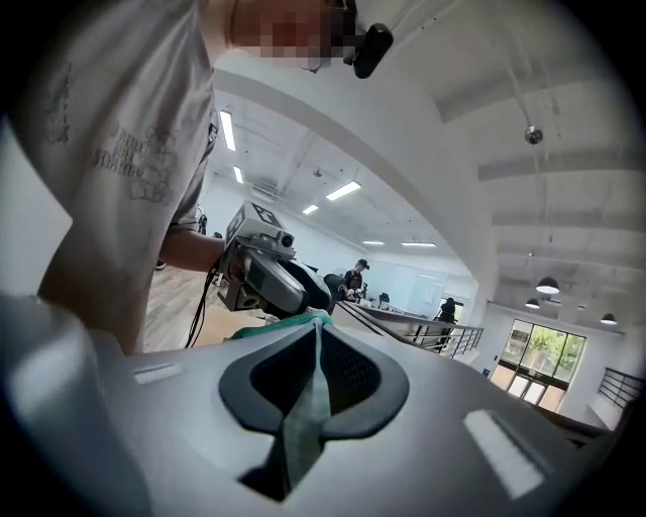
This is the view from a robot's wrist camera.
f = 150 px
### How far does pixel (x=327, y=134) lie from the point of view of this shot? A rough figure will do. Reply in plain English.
It's 1.0 m away.

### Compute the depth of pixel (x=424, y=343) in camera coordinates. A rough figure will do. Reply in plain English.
Roughly 1.9 m.

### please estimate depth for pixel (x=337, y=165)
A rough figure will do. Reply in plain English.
I'd say 3.5 m.

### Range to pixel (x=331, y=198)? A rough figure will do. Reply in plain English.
I'd say 3.6 m.

